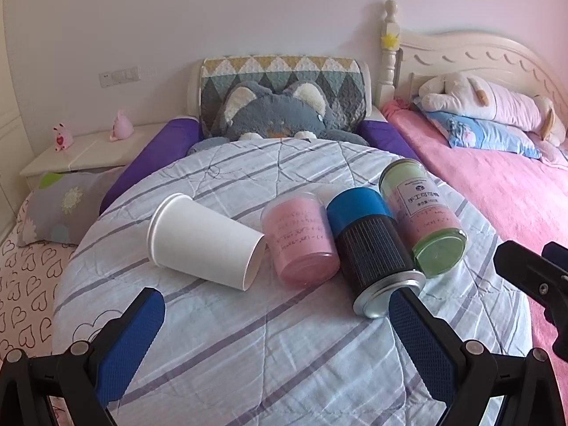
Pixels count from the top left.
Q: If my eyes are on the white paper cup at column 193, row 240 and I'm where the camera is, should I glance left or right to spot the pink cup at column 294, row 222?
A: Right
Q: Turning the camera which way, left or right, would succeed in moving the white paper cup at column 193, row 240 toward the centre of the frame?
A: Left
